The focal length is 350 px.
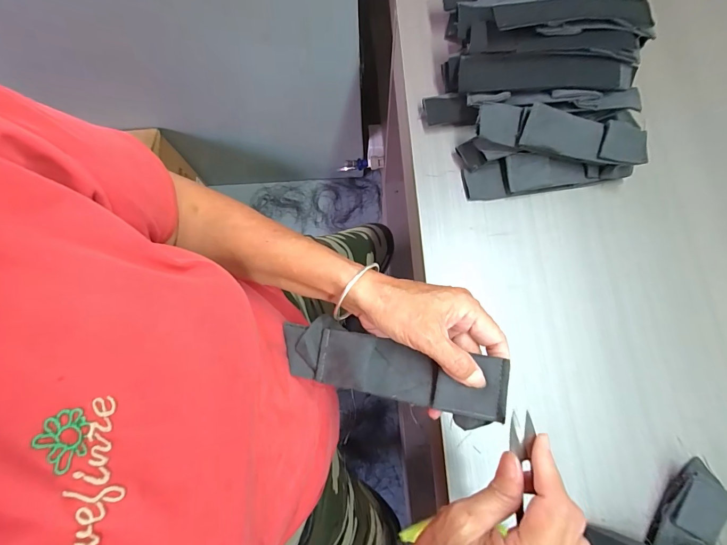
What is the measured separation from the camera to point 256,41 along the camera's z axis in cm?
75.9

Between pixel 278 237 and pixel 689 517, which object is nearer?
pixel 278 237

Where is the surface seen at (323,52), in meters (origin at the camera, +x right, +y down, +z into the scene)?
(-0.089, -0.491, 0.785)

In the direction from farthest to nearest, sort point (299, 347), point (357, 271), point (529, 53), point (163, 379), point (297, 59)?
point (297, 59) → point (529, 53) → point (299, 347) → point (357, 271) → point (163, 379)

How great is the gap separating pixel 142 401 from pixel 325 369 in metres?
0.147

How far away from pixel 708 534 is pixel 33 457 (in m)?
0.520

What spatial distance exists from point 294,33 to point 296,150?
1.128ft

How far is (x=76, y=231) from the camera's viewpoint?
160 millimetres

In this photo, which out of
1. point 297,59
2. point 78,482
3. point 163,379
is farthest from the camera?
point 297,59

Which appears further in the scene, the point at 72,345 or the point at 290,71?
the point at 290,71

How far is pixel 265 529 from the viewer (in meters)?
0.262

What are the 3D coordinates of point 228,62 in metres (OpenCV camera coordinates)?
(-0.307, -0.478, 0.800)

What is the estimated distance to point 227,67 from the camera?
2.659 ft

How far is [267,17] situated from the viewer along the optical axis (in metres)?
0.710

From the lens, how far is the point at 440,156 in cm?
46.7

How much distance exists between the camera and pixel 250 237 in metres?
0.295

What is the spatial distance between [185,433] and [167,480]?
0.023 meters

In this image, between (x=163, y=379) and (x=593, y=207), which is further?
(x=593, y=207)

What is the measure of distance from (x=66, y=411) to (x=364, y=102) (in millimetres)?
1438

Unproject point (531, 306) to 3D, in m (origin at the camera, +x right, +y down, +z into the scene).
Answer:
(0.207, 0.042, 0.431)

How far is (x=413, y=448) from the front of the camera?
875 mm

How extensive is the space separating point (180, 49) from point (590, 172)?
2.739 ft

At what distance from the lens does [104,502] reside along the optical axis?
0.511ft
